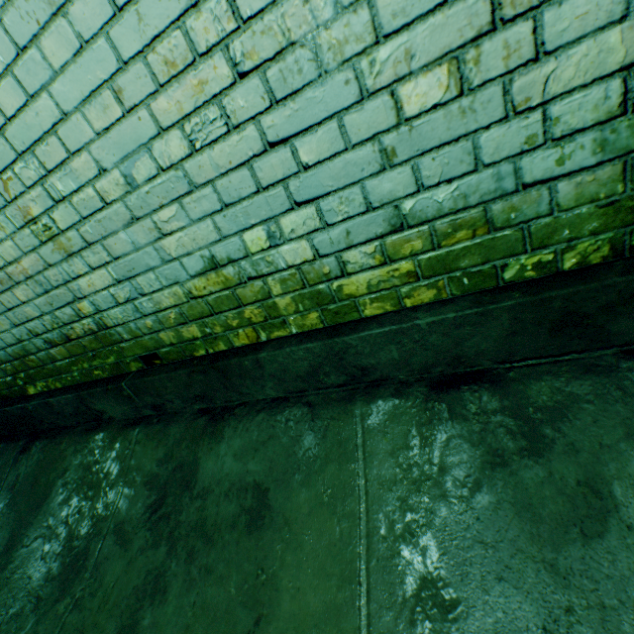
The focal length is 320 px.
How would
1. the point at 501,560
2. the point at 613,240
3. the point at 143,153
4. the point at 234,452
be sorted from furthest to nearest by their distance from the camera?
the point at 234,452 > the point at 143,153 > the point at 613,240 > the point at 501,560

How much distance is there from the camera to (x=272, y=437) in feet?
4.19

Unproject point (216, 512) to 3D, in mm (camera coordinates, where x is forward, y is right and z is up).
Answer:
(1241, -394, -766)

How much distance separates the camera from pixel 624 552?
0.71 m

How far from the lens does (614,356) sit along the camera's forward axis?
2.97ft

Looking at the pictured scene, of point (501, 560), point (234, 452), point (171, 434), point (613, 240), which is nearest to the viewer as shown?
point (501, 560)

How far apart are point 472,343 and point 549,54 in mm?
744

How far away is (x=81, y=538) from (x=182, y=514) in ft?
2.07

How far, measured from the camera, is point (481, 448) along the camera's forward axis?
930mm

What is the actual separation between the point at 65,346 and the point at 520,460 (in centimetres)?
221

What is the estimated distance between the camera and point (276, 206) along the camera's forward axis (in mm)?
1055

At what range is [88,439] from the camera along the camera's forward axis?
185 centimetres

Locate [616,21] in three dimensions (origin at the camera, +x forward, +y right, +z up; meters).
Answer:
(0.66, 0.62, 0.62)

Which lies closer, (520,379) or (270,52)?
(270,52)

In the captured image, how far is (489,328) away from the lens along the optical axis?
99 centimetres

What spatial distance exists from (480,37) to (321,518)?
54.8 inches

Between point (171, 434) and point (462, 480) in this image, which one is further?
point (171, 434)

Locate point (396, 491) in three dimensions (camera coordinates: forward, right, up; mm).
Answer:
(985, 248, -543)

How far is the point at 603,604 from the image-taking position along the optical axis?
2.24 feet

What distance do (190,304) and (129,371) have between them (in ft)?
2.40

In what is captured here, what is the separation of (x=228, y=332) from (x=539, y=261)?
3.91 feet

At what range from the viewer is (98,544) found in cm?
143

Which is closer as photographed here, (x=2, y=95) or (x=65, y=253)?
(x=2, y=95)
